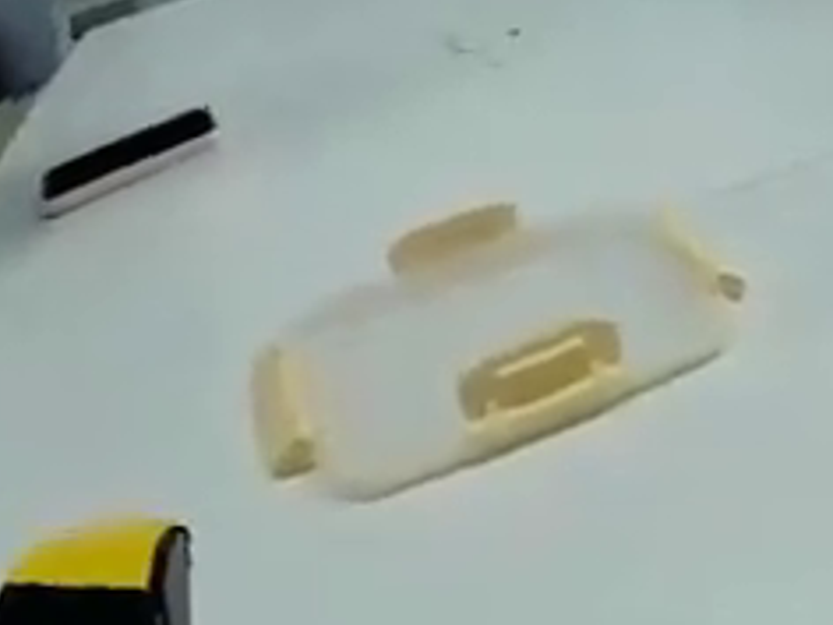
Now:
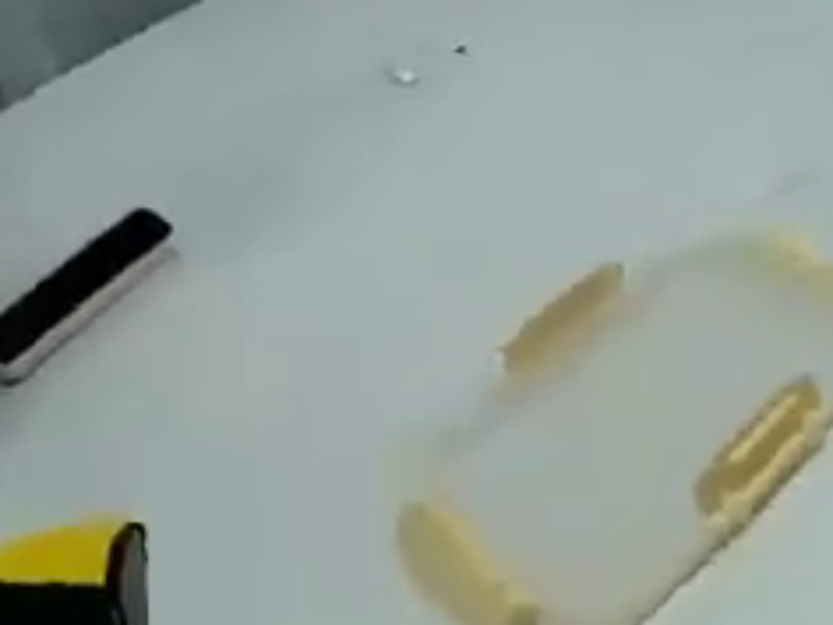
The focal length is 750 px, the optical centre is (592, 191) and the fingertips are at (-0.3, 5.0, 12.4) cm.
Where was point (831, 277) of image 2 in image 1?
[697, 263]
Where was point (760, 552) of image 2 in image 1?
[515, 469]
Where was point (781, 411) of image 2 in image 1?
[566, 347]
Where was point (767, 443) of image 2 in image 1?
[545, 372]
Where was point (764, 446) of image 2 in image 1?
[541, 374]
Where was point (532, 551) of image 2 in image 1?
[340, 412]
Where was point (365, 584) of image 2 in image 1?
[214, 403]
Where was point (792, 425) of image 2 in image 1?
[578, 365]
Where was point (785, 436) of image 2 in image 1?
[571, 374]
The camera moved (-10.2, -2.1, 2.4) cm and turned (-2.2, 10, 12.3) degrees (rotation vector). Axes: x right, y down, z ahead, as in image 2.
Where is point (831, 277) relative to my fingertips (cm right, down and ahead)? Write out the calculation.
In image 1: (697, 263)
Lens distortion: small
Without the rotation = (697, 263) rotated by (2.2, -10, -12.3) degrees = (576, 224)
Parallax in x = 576 - 831 = -255 px
Pixels from centre = 576 - 592 = -16 px
Depth = (focal length * move right - pixels from centre * move ahead) / parallax = (750 * (-10.2) - (-16) * 2.4) / (-255) = (-7650 - (-38.4)) / (-255) = -7611.6 / (-255) = 29.8 cm
Right of the camera ≈ 9.9 cm
Down from the camera ≈ 3.6 cm
From the fingertips = (right, down, depth) - fingertips = (9.9, 3.6, 29.8) - (-0.3, 5.0, 12.4) = (10.2, -1.4, 17.4) cm
Between the fingers? no
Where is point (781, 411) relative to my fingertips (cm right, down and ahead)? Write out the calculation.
In image 1: (566, 347)
Lens distortion: small
Without the rotation = (566, 347) rotated by (2.2, -10, -12.3) degrees = (466, 336)
Parallax in x = 466 - 781 = -315 px
Pixels from centre = 466 - 592 = -126 px
Depth = (focal length * move right - pixels from centre * move ahead) / parallax = (750 * (-10.2) - (-126) * 2.4) / (-315) = (-7650 - (-302.4)) / (-315) = -7347.6 / (-315) = 23.3 cm
Right of the camera ≈ 6.2 cm
Down from the camera ≈ 7.2 cm
From the fingertips = (right, down, depth) - fingertips = (6.2, 7.2, 23.3) - (-0.3, 5.0, 12.4) = (6.5, 2.2, 10.9) cm
Between the fingers? no
